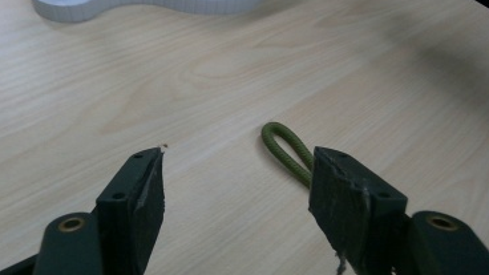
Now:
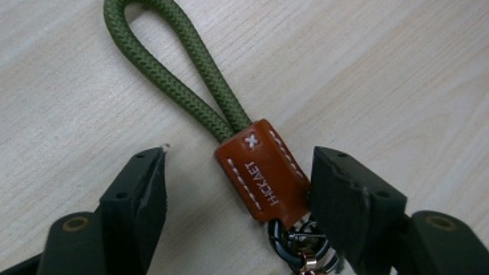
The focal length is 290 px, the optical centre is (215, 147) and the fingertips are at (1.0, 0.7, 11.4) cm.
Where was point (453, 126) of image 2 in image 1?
[462, 206]
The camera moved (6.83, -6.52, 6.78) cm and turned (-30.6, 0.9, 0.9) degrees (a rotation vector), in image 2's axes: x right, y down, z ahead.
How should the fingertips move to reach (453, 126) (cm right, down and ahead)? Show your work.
Match in image 1: (462, 206)
Lens distortion: small
Corrected for the turn = (462, 206) rotated by (30.6, -0.9, -0.9) degrees = (464, 43)
Parallax in y = 43 − 126 = -83 px
Pixels from centre = 43 − 147 = -104 px
Depth = (focal length × move down − pixels from centre × move ahead) / parallax = (290 × (-6.52) − (-104) × 6.78) / (-83) = (-1890.8 − (-705.12)) / (-83) = -1185.68 / (-83) = 14.3 cm
Right of the camera = (x − centre x) × depth / focal length = (453 − 215) × 14.3 / 290 = 11.7 cm
Down from the camera = (y − centre y) × depth / focal length = (126 − 147) × 14.3 / 290 = -1.0 cm
From the fingertips = (right, down, depth) − fingertips = (11.7, -1.0, 14.3) − (1.0, 0.7, 11.4) = (10.7, -1.7, 2.9) cm
Is that point where the fingertips would close? no
